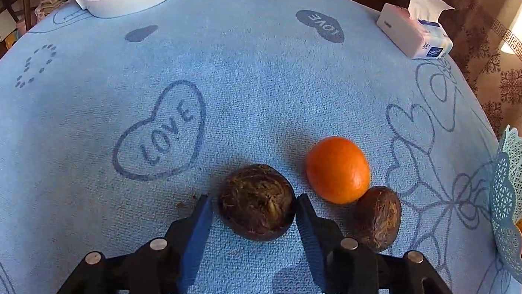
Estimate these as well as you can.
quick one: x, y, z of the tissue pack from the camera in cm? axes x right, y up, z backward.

(23.4, 14.6, -23.3)

